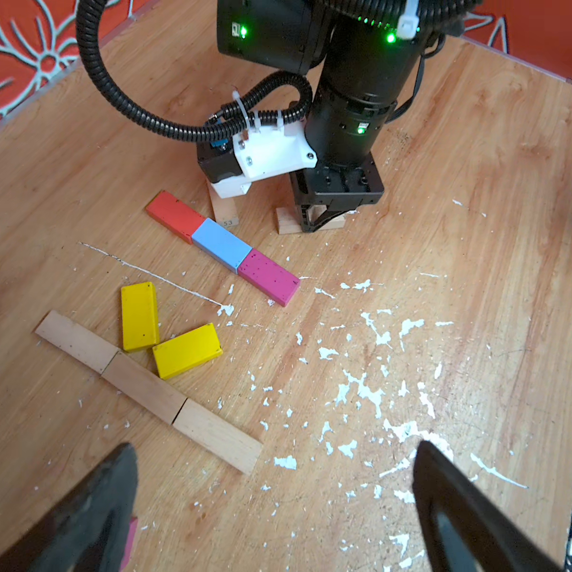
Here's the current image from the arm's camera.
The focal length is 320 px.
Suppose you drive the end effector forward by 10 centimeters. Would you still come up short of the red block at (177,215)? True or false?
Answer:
True.
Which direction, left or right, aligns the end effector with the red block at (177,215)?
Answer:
Left.
